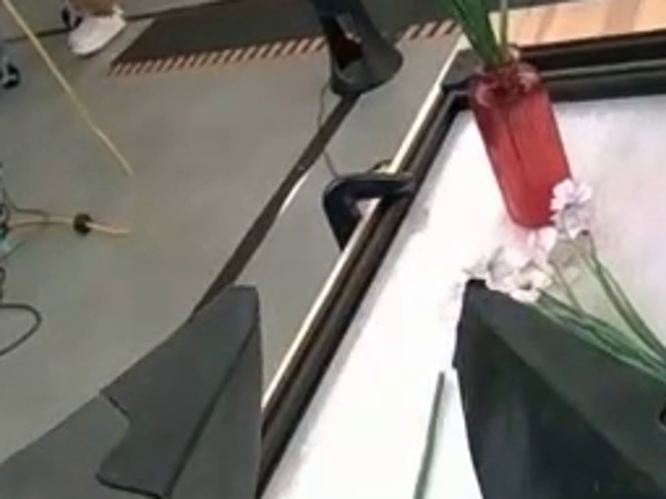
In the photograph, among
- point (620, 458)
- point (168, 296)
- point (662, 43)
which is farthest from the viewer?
point (168, 296)

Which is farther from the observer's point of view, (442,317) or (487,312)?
(442,317)

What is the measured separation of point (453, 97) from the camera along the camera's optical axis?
2.573 feet

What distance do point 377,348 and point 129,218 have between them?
2.131m

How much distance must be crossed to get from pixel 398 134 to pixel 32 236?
127.2 centimetres

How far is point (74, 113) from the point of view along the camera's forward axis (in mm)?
3417

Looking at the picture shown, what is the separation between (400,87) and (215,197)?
0.652m

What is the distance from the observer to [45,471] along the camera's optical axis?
0.062 m

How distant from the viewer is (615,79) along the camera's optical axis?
0.706m

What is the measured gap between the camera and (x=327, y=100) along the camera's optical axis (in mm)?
2681

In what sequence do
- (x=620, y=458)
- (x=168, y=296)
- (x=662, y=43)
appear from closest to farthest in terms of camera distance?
(x=620, y=458) < (x=662, y=43) < (x=168, y=296)

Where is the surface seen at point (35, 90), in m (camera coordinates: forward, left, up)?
(3.798, 1.384, 0.739)

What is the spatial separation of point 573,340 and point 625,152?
60.4 cm

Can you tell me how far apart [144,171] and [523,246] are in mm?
2336

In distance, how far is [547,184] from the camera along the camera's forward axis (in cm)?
60.6

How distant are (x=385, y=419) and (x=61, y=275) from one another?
2138 mm

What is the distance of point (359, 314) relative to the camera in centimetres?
63.5

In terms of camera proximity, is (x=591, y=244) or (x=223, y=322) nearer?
(x=223, y=322)

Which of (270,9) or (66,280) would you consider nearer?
(66,280)

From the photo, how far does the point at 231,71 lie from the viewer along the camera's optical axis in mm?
3114

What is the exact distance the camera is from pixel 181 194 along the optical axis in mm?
2598

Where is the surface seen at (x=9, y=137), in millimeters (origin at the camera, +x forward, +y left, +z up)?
(3483, 1376, 476)

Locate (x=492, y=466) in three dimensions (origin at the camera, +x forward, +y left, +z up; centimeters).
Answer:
(9.5, -1.7, -2.3)
